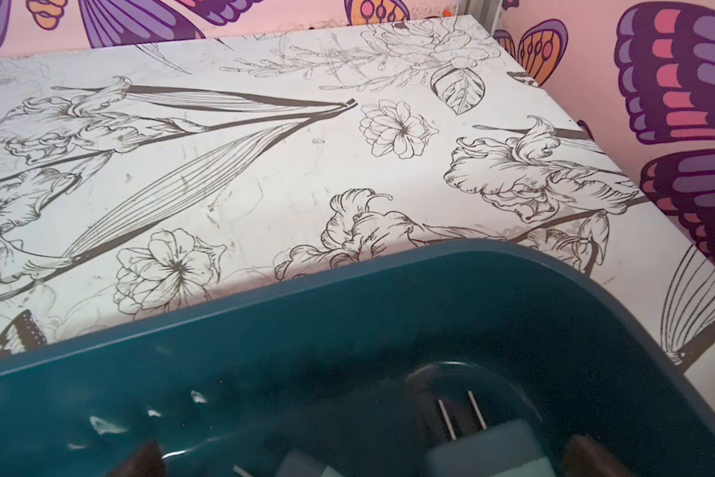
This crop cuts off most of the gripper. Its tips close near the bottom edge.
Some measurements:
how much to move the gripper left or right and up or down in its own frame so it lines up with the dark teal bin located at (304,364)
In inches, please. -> 1.0 inches left, then 1.1 inches down.
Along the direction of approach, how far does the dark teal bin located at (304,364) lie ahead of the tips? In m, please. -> Around 0.059 meters.
